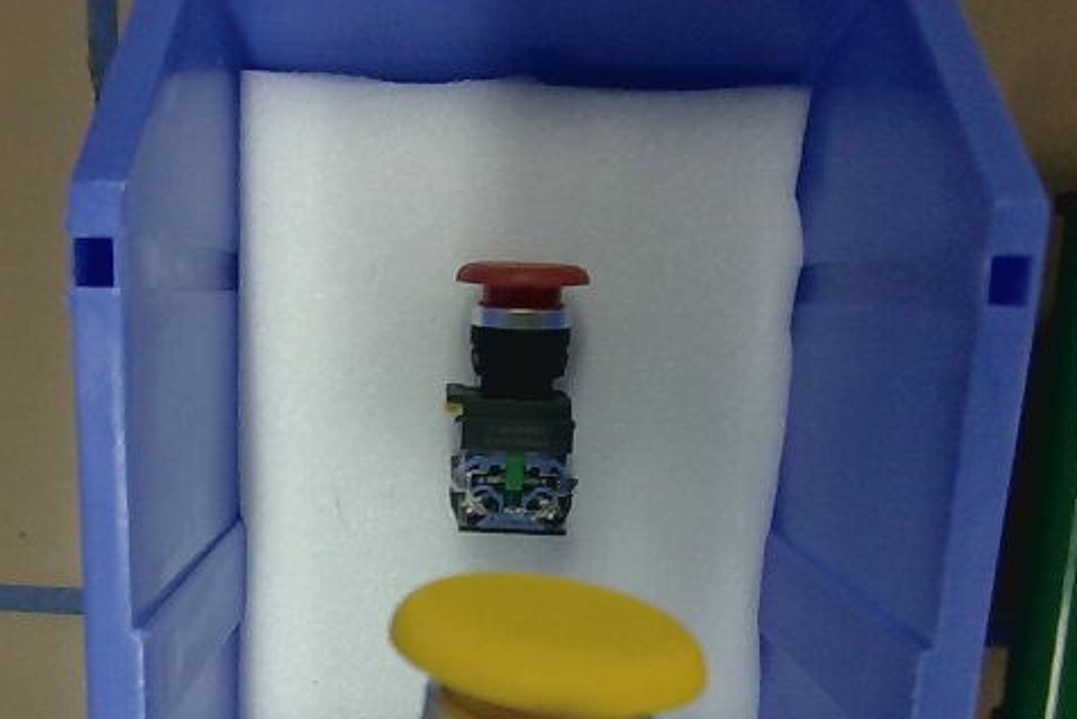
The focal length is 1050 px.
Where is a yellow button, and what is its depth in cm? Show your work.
Location: (543, 645)
Edge pixels: (393, 626), (704, 665)
Size in pixels = √((704 − 393)² + (665 − 626)²) = 313 px
Actual size ≈ 4.2 cm
Depth = focal length × actual size / size in pixels = 1050 × 4.2 / 313 = 14.1 cm
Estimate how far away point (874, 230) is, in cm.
27.4
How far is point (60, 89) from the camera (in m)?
0.345
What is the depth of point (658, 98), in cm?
32.0
